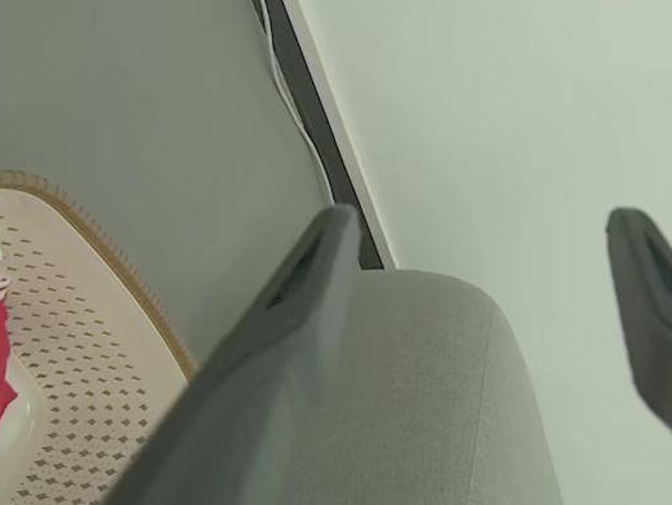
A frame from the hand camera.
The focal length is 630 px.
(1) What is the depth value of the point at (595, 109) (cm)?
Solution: From the lens, the point at (595, 109) is about 79.0 cm away.
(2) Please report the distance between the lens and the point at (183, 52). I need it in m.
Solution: The camera sees the point at (183, 52) at a depth of 0.746 m.
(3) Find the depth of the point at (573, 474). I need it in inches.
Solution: The point at (573, 474) sits 53.9 in from the camera.
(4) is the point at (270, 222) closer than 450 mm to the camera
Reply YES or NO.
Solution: NO
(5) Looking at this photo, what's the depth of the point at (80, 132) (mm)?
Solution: The point at (80, 132) appears at a camera distance of 624 mm.
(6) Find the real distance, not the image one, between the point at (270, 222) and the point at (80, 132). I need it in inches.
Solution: Taking depth into account, the point at (270, 222) and the point at (80, 132) are 12.4 in apart.
